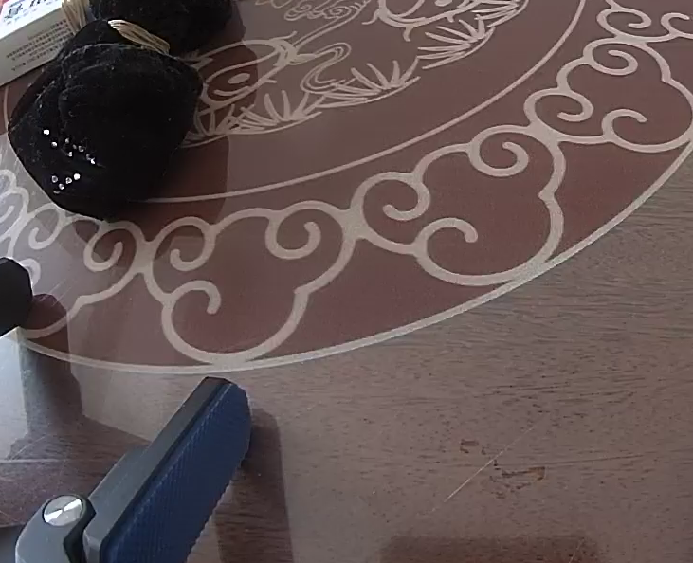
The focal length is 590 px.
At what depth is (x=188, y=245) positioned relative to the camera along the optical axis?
15.3cm

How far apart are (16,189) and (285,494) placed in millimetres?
144

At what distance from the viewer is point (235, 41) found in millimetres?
198

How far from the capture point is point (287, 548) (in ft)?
0.360

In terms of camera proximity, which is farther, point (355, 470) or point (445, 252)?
point (445, 252)

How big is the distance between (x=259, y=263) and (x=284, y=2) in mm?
118

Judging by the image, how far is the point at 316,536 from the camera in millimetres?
110

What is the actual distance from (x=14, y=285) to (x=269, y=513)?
0.304 feet

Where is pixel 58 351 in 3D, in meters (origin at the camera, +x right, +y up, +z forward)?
(-0.080, -0.020, 0.145)

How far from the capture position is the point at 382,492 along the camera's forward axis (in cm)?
11.2

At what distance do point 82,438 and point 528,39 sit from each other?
17.4 centimetres

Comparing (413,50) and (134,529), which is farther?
(413,50)

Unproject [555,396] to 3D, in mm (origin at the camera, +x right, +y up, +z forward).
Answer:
(42, -24, 113)

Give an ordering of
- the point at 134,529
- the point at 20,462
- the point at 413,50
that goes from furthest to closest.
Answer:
the point at 413,50 > the point at 20,462 > the point at 134,529

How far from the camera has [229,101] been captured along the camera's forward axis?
180 mm

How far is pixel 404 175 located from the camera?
0.150m

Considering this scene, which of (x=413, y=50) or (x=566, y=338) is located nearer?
(x=566, y=338)

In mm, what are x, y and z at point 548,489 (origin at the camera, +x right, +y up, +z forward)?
(37, -42, 104)

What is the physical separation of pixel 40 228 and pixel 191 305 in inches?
2.73

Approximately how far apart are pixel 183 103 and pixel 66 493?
0.352 feet

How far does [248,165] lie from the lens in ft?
0.537

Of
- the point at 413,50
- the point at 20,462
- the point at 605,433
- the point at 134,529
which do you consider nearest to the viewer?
the point at 134,529

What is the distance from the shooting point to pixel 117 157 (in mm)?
150
